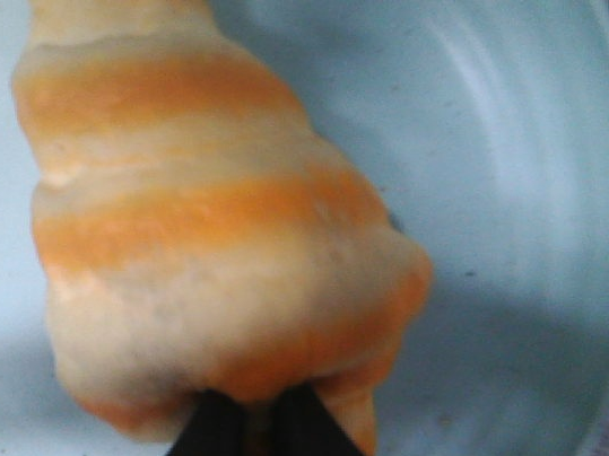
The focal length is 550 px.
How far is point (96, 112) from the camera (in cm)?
11.1
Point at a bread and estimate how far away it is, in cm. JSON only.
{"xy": [219, 253], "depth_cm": 10.5}
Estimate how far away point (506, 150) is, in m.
0.146
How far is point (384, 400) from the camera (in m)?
0.153
